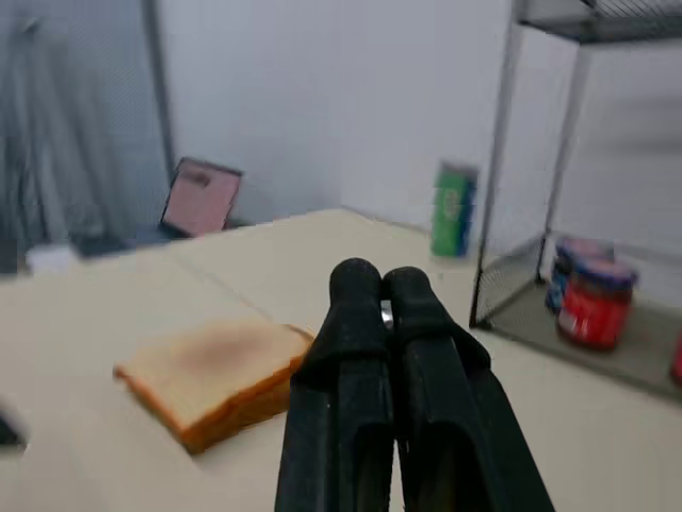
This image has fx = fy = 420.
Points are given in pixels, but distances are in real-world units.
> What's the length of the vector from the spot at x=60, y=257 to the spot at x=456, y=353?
about 123.7 cm
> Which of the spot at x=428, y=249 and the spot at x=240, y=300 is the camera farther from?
the spot at x=428, y=249
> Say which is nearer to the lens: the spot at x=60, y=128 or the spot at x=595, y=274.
the spot at x=595, y=274
